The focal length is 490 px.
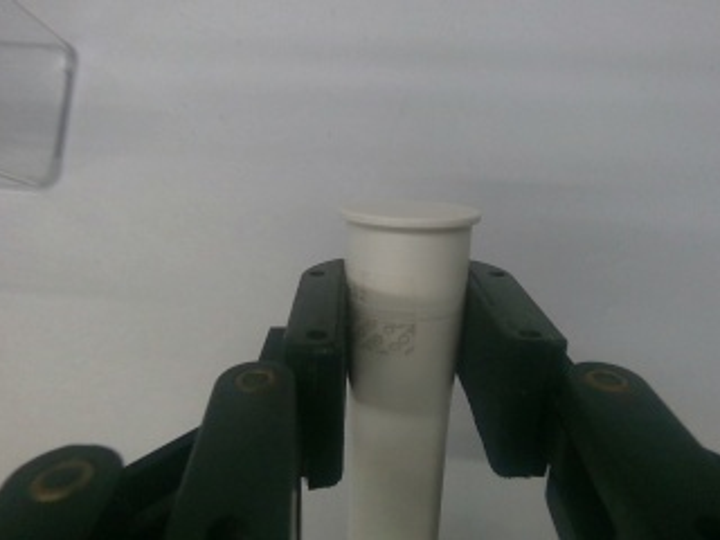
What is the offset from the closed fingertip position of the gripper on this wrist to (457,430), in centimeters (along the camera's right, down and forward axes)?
(2.6, 4.7, 5.1)

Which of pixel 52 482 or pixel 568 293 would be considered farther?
pixel 568 293

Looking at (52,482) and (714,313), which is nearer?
(52,482)

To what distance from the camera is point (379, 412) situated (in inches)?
3.50

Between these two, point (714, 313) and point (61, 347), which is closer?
point (714, 313)

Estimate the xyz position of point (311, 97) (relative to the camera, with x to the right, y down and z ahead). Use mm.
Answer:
(-18, -63, 178)

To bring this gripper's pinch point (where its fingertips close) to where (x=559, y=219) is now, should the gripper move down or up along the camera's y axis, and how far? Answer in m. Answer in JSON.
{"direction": "up", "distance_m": 0.024}

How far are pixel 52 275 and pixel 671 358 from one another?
8.65 inches

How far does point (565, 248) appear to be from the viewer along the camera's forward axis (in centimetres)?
16.4

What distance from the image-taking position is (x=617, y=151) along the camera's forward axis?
16.6cm

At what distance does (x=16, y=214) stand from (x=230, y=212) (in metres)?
0.087

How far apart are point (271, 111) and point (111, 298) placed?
0.091m

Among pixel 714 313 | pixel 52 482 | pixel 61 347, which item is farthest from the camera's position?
pixel 61 347

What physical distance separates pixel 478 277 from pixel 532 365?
2.5cm

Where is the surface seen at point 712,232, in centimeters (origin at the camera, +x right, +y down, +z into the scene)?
(11.5, -1.2, 16.0)

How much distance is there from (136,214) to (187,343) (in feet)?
0.171

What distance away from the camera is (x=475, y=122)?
171 millimetres

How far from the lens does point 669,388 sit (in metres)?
0.158

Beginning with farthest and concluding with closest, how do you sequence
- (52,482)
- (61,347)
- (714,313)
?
(61,347) → (714,313) → (52,482)

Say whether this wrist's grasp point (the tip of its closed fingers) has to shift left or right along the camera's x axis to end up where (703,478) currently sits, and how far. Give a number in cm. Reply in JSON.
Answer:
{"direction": "right", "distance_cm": 3.0}

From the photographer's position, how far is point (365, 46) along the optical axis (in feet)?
0.584

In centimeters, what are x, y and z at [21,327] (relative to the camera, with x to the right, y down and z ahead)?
(-12.9, 2.2, 18.2)

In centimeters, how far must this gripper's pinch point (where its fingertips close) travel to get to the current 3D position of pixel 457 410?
7.1

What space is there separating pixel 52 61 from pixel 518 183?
185 millimetres

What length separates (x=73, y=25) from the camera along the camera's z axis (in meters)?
0.191

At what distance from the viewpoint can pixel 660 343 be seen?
15.9 cm

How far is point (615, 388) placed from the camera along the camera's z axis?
6.8 centimetres
